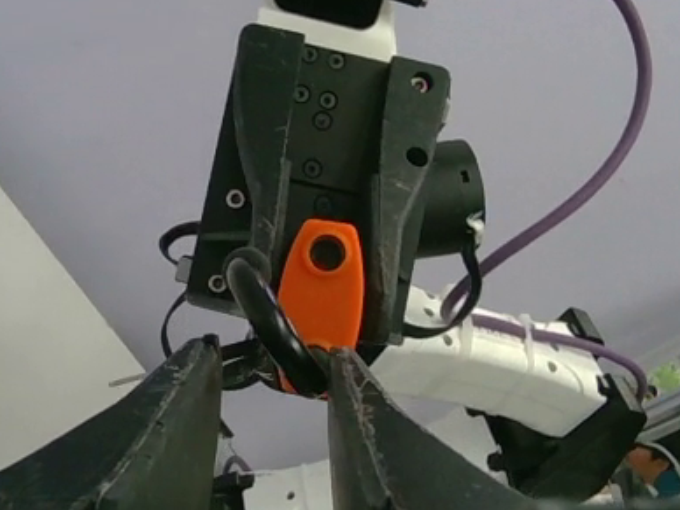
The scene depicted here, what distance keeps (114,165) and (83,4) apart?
167 mm

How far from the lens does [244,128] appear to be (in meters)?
0.24

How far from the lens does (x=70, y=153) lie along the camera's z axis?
0.81m

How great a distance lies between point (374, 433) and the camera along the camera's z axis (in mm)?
95

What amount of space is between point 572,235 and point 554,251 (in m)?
0.03

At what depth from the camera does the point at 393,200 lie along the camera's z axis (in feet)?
0.76

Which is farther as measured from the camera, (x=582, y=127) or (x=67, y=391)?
(x=582, y=127)

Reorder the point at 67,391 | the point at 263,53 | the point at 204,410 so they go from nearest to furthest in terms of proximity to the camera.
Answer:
the point at 204,410 < the point at 263,53 < the point at 67,391

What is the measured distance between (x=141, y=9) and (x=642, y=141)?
0.54 m

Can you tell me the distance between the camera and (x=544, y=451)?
1.745 feet

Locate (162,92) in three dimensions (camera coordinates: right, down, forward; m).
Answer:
(-0.186, -0.169, 0.784)

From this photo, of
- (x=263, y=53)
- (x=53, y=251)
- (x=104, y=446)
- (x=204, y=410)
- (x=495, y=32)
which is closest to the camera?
(x=104, y=446)

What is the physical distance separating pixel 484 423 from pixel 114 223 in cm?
47.4

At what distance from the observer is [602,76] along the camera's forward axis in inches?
31.64

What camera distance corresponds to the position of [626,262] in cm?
87.9

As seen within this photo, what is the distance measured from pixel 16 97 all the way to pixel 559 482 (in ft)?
2.13

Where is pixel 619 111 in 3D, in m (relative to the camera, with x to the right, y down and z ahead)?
(0.293, -0.151, 0.817)

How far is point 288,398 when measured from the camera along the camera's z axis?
897mm

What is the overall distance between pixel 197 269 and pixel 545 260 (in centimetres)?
68.0

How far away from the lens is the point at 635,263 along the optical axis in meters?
0.88

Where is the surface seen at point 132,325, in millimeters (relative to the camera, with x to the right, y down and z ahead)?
(-243, 82, 871)

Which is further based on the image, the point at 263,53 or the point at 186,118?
the point at 186,118

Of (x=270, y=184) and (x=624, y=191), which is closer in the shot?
(x=270, y=184)
